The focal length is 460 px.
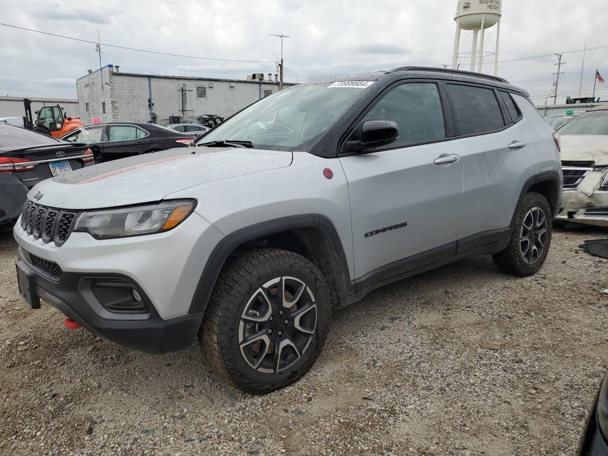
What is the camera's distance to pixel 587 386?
2.56 meters

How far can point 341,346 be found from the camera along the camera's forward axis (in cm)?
303

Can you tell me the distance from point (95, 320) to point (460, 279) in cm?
324

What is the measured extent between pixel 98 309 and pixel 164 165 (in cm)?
84

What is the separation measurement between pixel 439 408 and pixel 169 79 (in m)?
36.9

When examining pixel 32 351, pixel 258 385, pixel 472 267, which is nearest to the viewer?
pixel 258 385

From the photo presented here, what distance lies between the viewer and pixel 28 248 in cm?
243

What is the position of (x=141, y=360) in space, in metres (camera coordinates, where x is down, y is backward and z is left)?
(0.82, -2.88, 1.01)

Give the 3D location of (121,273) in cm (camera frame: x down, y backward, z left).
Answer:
(20, -201, 79)

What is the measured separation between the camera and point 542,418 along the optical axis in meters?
2.29

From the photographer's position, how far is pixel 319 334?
102 inches

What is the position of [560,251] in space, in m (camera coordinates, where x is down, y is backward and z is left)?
(0.26, -5.21, -2.88)

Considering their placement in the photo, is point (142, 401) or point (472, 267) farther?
point (472, 267)

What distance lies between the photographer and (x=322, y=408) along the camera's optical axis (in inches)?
94.2

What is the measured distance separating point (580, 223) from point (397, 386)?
4.71 metres

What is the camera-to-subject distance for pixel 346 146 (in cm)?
272

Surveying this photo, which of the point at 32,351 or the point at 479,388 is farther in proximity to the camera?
the point at 32,351

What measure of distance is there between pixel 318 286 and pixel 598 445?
1.58 m

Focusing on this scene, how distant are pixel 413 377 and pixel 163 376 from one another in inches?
57.2

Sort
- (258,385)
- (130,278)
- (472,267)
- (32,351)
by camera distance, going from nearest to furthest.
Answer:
(130,278) < (258,385) < (32,351) < (472,267)

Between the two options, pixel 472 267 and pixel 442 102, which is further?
pixel 472 267

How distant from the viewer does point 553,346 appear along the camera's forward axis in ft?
9.89

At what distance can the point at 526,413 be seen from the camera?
7.63 ft
